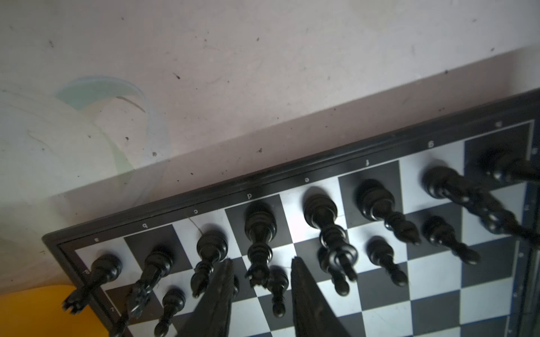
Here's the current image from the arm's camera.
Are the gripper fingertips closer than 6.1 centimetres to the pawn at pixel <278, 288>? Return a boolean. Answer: true
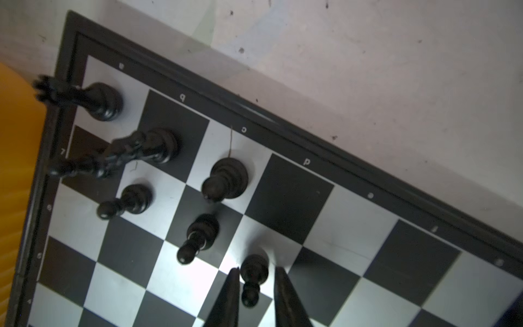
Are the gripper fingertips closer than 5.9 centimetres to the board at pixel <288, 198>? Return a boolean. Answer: true
